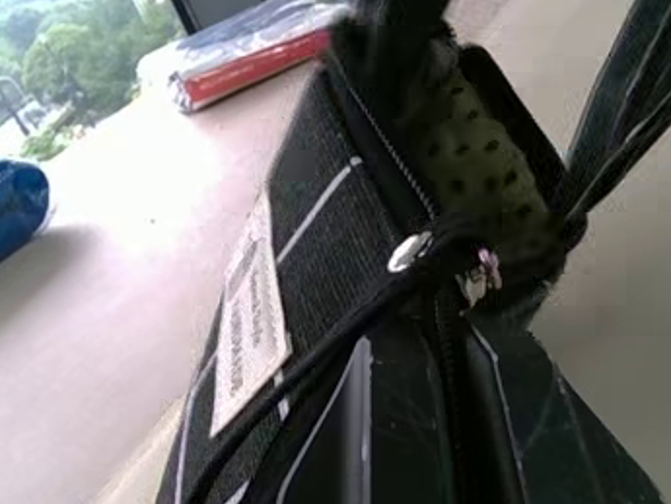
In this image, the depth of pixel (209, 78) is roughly 55.7 centimetres.
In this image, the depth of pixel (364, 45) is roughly 15.2 centimetres.
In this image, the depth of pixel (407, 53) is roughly 14.9 centimetres.
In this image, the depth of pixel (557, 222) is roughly 13.8 centimetres.
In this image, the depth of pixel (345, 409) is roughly 7.1 centimetres.
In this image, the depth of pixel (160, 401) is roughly 25.5 centimetres.
